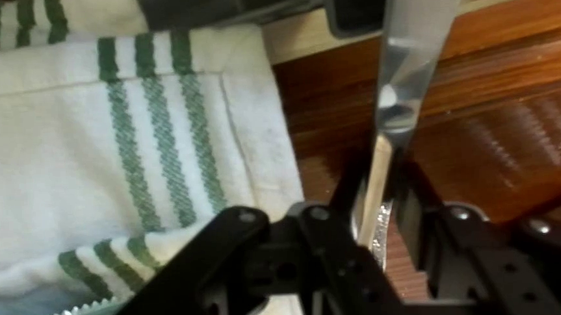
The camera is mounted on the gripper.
Which is the more distant of the knife at (424, 19) and the striped towel at (128, 128)?

The striped towel.

What's the extra depth of the point at (293, 171) beyond the point at (186, 276)?

2.3 in.

What is the depth value of the point at (506, 47)?

6.2 in.

Quick one: depth of the point at (195, 144)?

6.0 in.

Measure the point at (4, 9) to the striped towel at (128, 128), straight line.

2.5 in.

What is the distance between the camera and the point at (117, 15)?

6.1 in.

Along the viewing direction, how far away is the point at (35, 89)?

6.0 in.

The point at (4, 9) closer than 11 in to the lens?

Yes.

